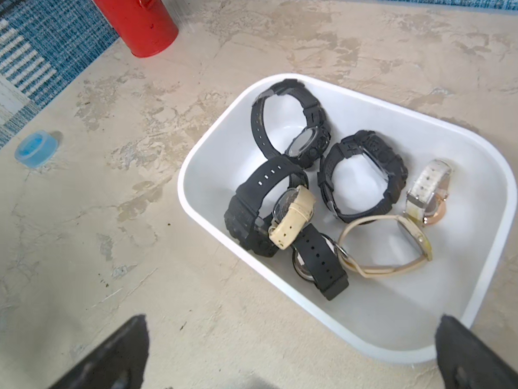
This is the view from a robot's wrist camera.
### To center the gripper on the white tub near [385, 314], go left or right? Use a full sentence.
To reach the white tub near [385, 314], the hand has to go right.

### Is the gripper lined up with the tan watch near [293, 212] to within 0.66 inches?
nope

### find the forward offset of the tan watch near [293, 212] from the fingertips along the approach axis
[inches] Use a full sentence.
The gripper's remaining advance to be level with the tan watch near [293, 212] is 5.0 inches.

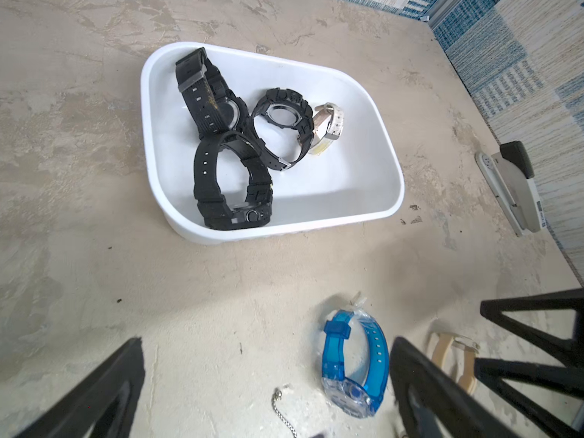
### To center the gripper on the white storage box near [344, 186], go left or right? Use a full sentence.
To reach the white storage box near [344, 186], the hand has to go right.

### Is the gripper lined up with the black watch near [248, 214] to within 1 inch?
yep

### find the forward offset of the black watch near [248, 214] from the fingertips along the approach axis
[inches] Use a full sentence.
The gripper's remaining advance to be level with the black watch near [248, 214] is 4.1 inches.

